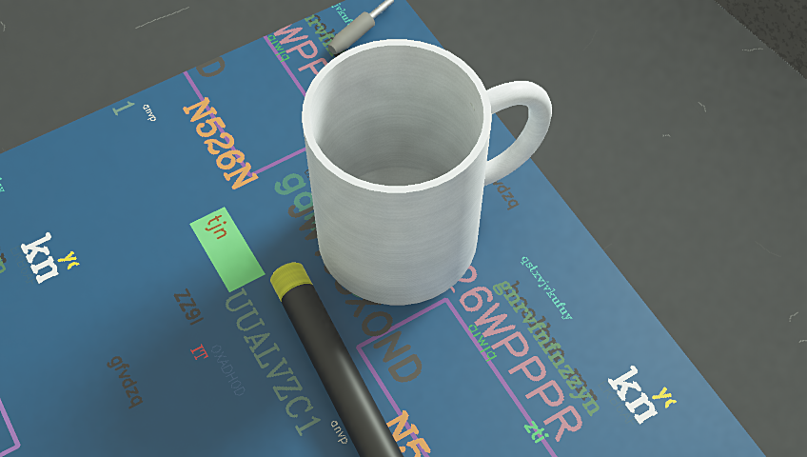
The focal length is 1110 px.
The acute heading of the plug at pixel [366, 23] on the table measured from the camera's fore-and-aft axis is 42°.
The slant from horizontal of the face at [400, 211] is 90°.
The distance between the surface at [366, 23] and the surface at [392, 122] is 4 in.
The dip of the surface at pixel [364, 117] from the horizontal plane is 90°.
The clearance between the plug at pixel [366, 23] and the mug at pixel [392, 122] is 3 in.
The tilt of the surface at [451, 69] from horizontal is 90°.
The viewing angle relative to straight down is 30°.
